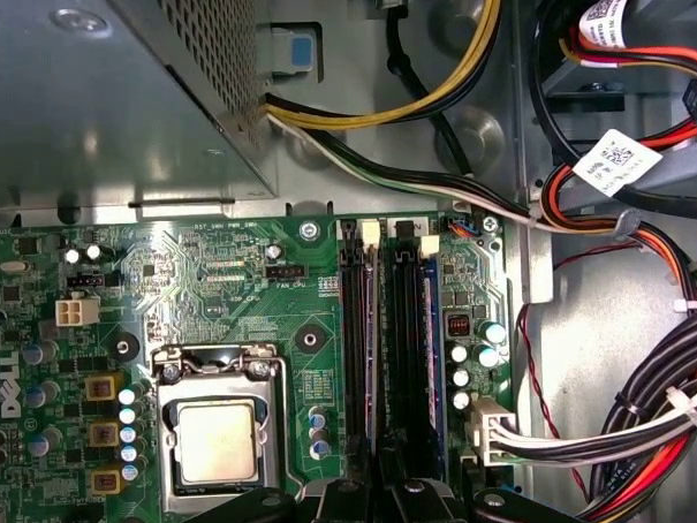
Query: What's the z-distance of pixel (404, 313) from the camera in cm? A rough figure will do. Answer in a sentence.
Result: Pixel (404, 313) lies at roughly 17 cm from the camera.
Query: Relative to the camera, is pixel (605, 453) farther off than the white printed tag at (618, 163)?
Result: yes
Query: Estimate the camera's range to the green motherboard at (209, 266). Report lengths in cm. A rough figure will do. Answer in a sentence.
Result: The estimated depth of the green motherboard at (209, 266) from the camera is 18 cm.
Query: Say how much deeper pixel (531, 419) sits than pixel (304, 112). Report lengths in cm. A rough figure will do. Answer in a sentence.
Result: The difference in camera distance, pixel (531, 419) minus pixel (304, 112), is 3 cm.
